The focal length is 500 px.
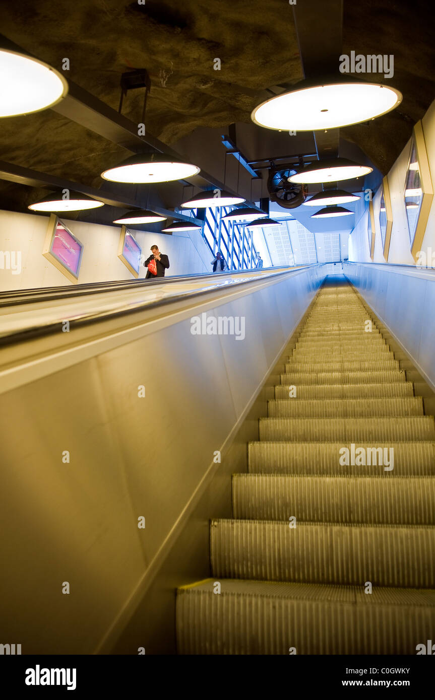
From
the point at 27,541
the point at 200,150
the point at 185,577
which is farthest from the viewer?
the point at 200,150

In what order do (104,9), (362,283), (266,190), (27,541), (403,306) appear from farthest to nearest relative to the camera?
1. (266,190)
2. (362,283)
3. (104,9)
4. (403,306)
5. (27,541)

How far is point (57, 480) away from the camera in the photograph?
4.47ft

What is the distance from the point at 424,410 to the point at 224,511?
2.06 meters

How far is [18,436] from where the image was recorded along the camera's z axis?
1246mm

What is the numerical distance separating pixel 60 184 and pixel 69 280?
4601 millimetres

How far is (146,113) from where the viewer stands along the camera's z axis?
12.3m

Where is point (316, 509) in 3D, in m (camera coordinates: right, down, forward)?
(0.55, 0.88, 2.75)

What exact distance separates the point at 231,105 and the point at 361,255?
1325cm

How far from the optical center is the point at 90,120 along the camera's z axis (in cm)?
730

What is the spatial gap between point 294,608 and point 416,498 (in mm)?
1093

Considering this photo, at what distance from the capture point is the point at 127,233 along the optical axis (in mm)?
18219

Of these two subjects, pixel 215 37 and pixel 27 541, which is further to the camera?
pixel 215 37

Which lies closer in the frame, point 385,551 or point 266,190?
point 385,551

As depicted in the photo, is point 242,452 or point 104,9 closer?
point 242,452

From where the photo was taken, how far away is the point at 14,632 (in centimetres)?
114

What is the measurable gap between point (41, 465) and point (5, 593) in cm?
31

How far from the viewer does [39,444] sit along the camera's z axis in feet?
4.31

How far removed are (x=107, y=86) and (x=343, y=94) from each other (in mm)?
6758

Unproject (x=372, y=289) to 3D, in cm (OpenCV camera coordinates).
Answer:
(289, -113, 933)

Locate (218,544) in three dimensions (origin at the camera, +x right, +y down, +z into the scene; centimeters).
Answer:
(0, 94, 242)

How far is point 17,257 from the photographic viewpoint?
13156 millimetres

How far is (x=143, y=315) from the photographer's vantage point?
2199mm
